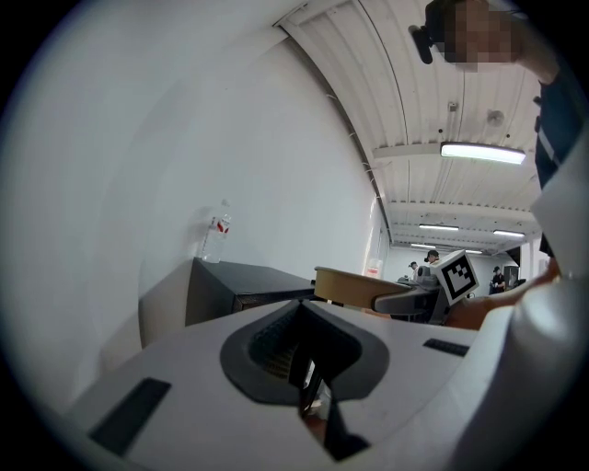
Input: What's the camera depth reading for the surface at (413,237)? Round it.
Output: 4.3 m
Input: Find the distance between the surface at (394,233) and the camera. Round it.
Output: 4.5 m
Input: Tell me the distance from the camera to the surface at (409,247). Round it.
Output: 4.5 m
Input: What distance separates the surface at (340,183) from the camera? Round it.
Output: 1.3 m
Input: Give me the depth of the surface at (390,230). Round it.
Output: 4.3 m
